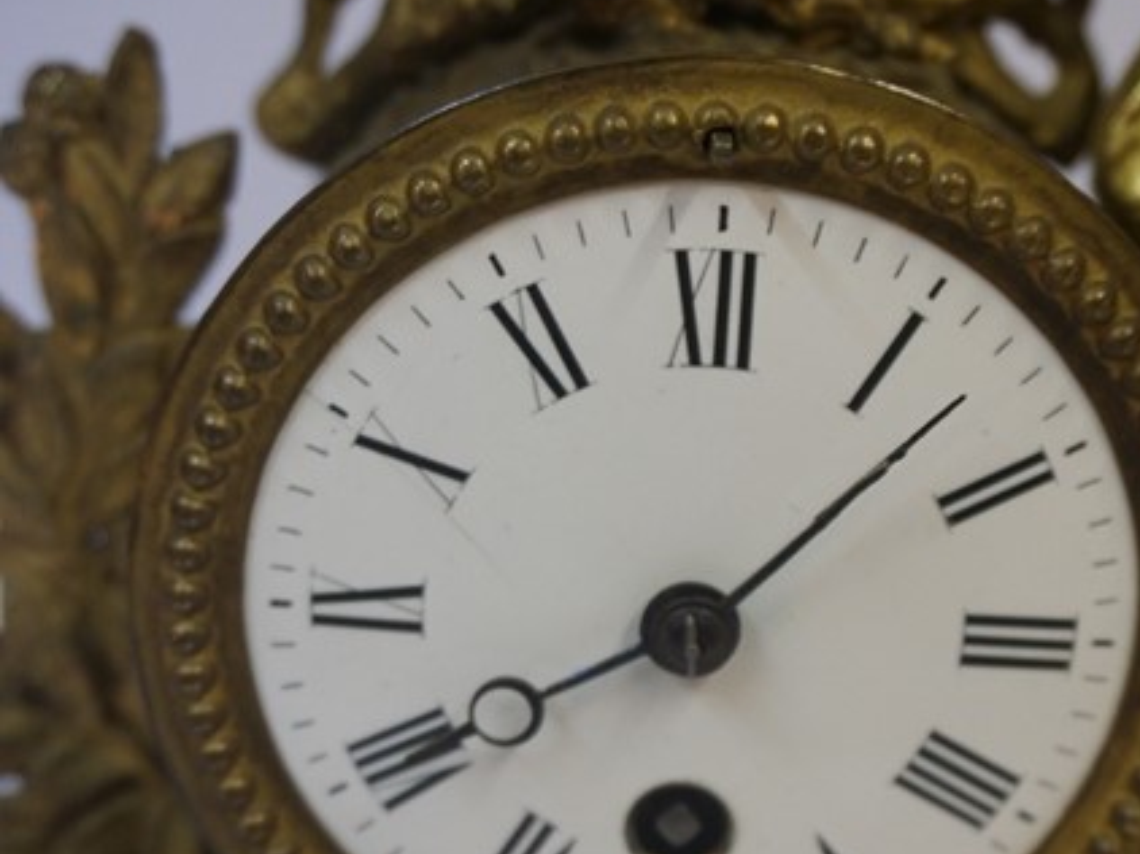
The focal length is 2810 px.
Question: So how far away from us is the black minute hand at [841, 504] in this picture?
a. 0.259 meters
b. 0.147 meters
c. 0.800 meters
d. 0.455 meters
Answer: a. 0.259 meters

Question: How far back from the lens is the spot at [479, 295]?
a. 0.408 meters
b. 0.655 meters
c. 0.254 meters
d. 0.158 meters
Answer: c. 0.254 meters

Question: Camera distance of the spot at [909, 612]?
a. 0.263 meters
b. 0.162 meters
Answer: a. 0.263 meters

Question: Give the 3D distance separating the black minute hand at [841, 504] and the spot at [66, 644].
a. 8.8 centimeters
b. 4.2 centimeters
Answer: a. 8.8 centimeters

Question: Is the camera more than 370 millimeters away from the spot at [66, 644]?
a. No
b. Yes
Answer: a. No

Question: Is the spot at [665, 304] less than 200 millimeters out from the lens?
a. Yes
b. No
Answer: b. No

